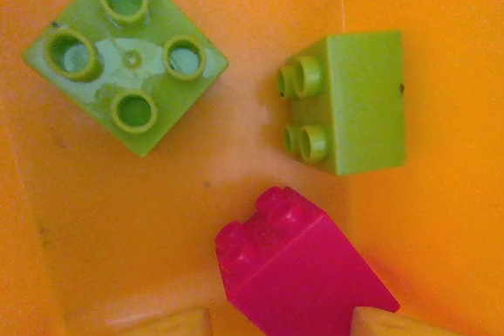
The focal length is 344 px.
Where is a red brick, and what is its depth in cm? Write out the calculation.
Position in the image: (297, 277)
Opposite edges: (252, 322), (345, 236)
Size in pixels = sqrt((345 - 252)^2 + (322 - 236)^2) = 127 px
Actual size ≈ 3.0 cm
Depth = focal length * actual size / size in pixels = 344 * 3.0 / 127 = 8.1 cm
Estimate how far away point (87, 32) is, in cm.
7.3
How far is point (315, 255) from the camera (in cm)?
8.2
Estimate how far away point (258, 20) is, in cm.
9.8
